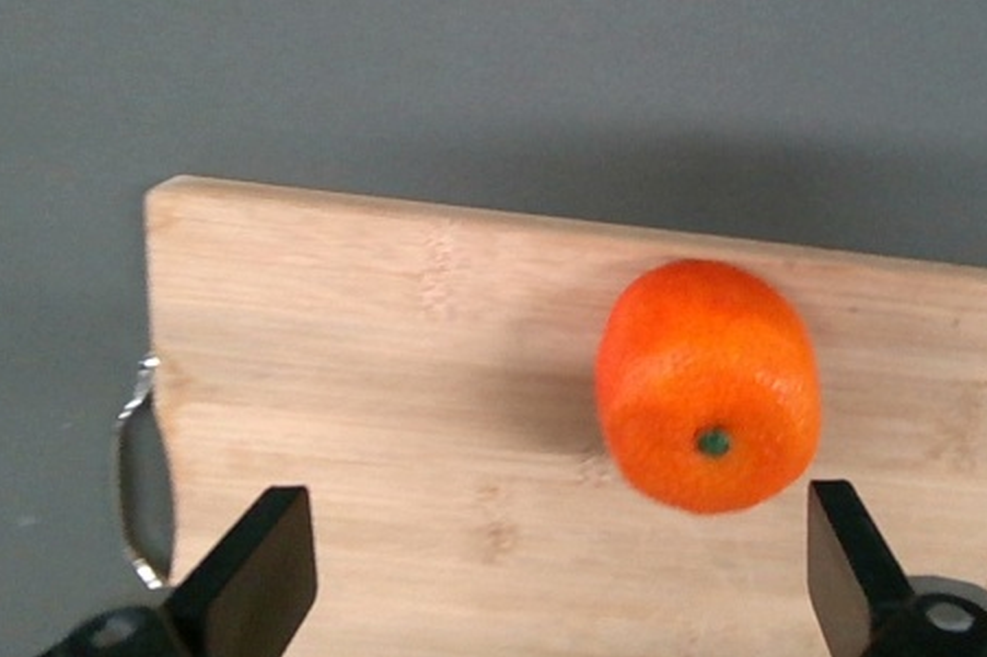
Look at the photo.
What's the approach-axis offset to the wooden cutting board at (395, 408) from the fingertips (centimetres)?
I'd say 12.2 cm.
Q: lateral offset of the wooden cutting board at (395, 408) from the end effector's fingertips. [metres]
Approximately 0.065 m to the left.
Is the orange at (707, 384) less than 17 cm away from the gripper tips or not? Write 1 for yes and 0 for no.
1
